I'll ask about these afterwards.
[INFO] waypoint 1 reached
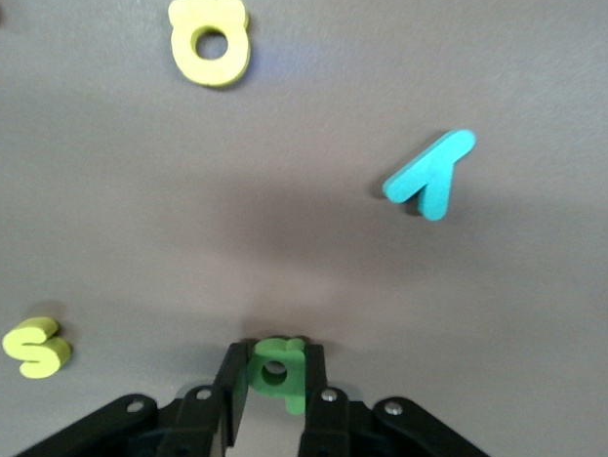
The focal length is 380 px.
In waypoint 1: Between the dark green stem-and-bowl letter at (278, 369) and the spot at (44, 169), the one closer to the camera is the spot at (44, 169).
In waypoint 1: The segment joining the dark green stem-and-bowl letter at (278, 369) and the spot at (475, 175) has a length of 4.4 in.
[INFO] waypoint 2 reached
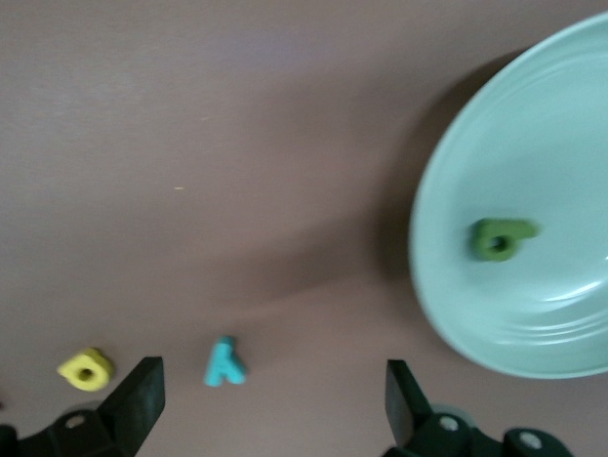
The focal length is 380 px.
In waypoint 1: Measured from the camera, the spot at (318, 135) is 5.4 in away.
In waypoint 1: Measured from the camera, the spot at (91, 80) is 5.1 in away.
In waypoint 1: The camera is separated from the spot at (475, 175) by 5.5 in.
